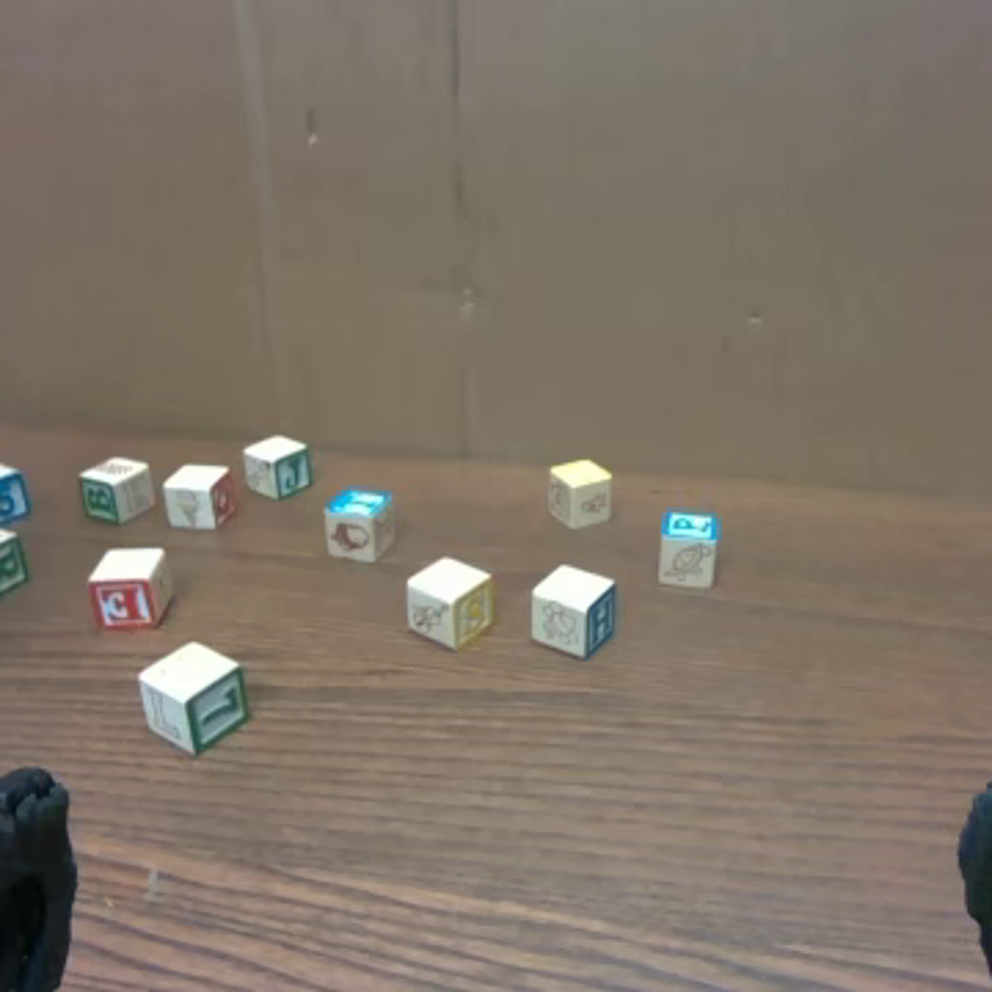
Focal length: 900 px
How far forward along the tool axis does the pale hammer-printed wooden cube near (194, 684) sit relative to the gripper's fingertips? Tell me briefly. 22.7 centimetres or so.
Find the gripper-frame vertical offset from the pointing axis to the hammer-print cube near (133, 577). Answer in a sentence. The gripper should go 15.1 centimetres down.
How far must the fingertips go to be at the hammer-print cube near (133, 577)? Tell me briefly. roughly 40.1 centimetres
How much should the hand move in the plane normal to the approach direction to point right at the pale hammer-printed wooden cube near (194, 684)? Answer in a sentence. Go 14.2 centimetres left and 15.2 centimetres down.
